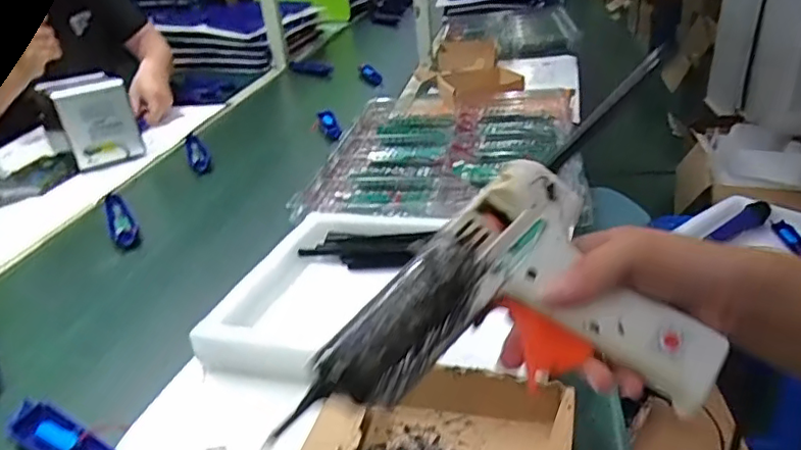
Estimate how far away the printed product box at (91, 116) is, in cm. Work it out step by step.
Edge pixels: (74, 77), (107, 167)
Real span: about 18.0 cm
Span in pixels = sqrt((107 - 74)^2 + (167 - 77)^2) = 96 px
Focal length: about 600 px
Depth = focal length * real span / span in pixels = 600 * 18.0 / 96 = 112.5 cm
